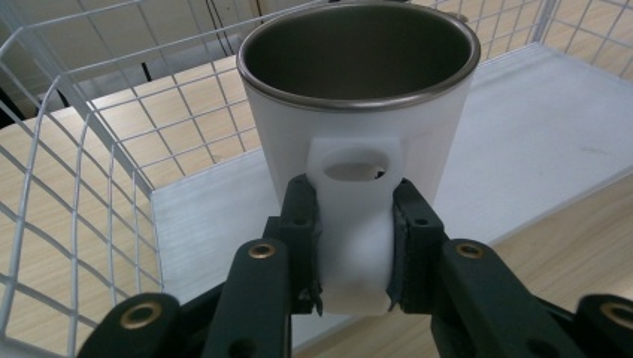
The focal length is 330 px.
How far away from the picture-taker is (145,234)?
0.24 m

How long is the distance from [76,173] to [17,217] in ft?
0.19

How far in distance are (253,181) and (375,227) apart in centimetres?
17.3

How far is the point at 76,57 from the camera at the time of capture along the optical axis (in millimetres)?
1636

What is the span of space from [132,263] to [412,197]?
16.1 cm

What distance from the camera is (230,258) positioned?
202 mm

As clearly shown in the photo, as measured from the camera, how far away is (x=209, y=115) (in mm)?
327

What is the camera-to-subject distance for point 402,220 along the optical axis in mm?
79

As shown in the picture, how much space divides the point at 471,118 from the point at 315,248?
0.23 metres

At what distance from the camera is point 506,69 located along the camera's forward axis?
308mm

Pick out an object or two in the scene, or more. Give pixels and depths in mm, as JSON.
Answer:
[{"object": "upright white mug", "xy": [359, 112], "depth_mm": 88}]

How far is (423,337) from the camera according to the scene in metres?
0.17

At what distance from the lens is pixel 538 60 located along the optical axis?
1.028ft

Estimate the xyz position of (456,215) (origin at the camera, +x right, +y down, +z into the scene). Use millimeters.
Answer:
(88, 23, 205)

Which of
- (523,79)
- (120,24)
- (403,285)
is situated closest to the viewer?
(403,285)

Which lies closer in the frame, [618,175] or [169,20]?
[618,175]

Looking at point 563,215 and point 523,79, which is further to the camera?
point 523,79

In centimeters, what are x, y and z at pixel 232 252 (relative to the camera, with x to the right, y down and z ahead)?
(-5.3, 4.6, 20.5)
